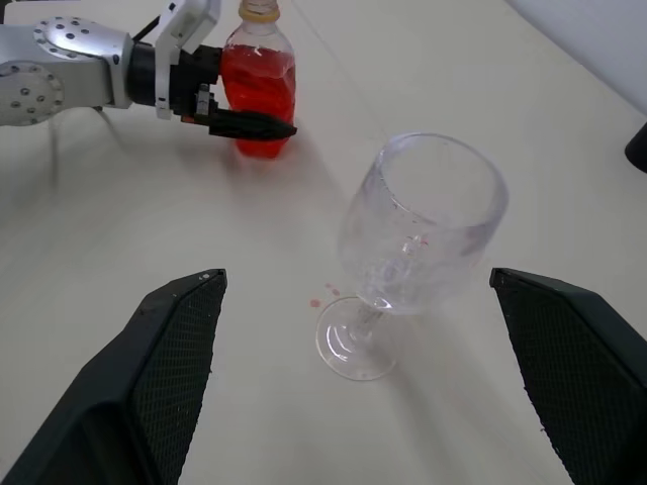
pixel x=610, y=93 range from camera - 58.1 cm
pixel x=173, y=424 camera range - 6.9 cm
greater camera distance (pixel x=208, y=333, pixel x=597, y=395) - pixel x=208, y=333
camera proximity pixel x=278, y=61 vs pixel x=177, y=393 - pixel x=177, y=393
